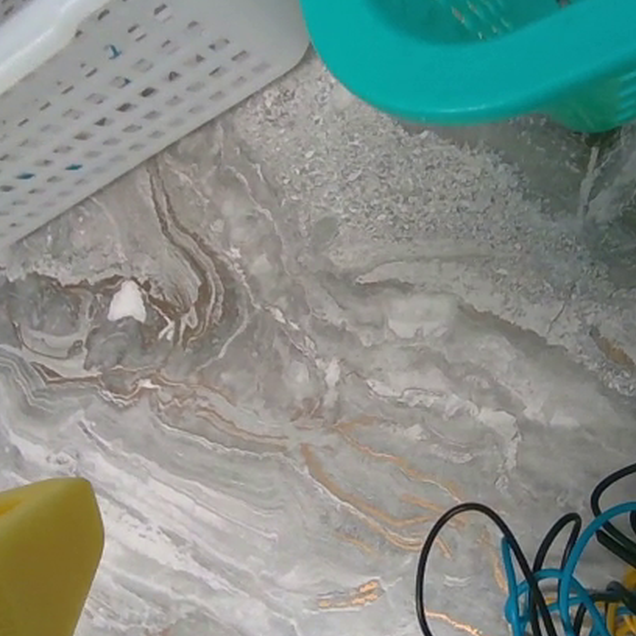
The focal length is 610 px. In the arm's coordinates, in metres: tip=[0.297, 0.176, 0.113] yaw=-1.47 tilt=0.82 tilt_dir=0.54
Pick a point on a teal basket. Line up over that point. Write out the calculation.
Teal basket: at (588, 11)
Spot straight below the gripper: (535, 470)
Error right in the picture ≈ 0.037 m
Error up in the picture ≈ 0.069 m
Picture right, in the arm's axes = (cos(yaw), sin(yaw)) = (cos(-1.47), sin(-1.47)) = (0.101, -0.995)
Picture up, in the arm's axes = (-sin(yaw), cos(yaw)) = (0.995, 0.101)
Move = error right × picture right + error up × picture up = 0.037 × (0.101, -0.995) + 0.069 × (0.995, 0.101) = (0.072, -0.030) m
Goal = tip + move = (0.297, 0.176) + (0.072, -0.030) = (0.369, 0.146) m
Distance to move = √(0.072² + (-0.030)²) = 0.078 m
Lined up to begin with (within 0.02 m)? 0.078 ≥ 0.02, so no
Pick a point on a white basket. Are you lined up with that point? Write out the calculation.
White basket: at (72, 31)
Spot straight below the gripper: (535, 470)
Error right in the picture ≈ -0.078 m
Error up in the picture ≈ 0.104 m
Picture right, in the arm's axes = (cos(yaw), sin(yaw)) = (cos(-1.47), sin(-1.47)) = (0.101, -0.995)
Picture up, in the arm's axes = (-sin(yaw), cos(yaw)) = (0.995, 0.101)
Move = error right × picture right + error up × picture up = -0.078 × (0.101, -0.995) + 0.104 × (0.995, 0.101) = (0.096, 0.088) m
Goal = tip + move = (0.297, 0.176) + (0.096, 0.088) = (0.393, 0.264) m
Distance to move = √(0.096² + 0.088²) = 0.130 m
Lined up (within 0.02 m)? 0.130 ≥ 0.02, so no
